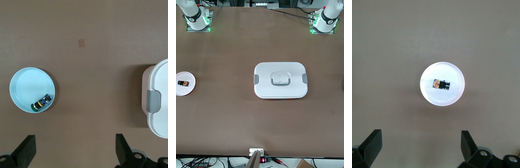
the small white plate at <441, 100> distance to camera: 58.4 centimeters
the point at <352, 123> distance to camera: 60.1 centimeters
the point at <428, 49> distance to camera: 55.5 centimeters
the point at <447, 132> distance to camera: 61.1 centimeters
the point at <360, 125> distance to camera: 60.2 centimeters
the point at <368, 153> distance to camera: 11.5 centimeters
